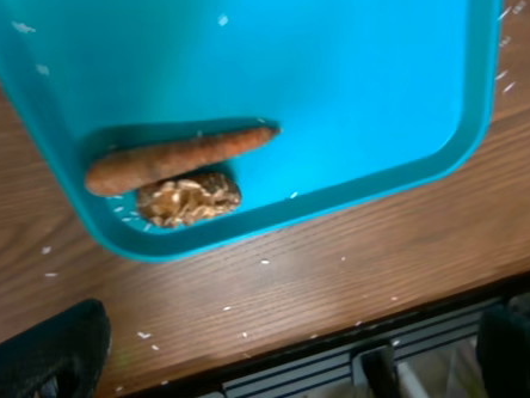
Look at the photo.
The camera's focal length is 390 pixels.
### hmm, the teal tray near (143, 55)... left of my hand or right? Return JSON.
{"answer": "left"}

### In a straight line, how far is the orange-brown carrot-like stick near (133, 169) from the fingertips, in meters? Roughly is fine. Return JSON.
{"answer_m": 0.18}

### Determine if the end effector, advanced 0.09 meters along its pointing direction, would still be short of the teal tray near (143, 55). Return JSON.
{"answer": true}

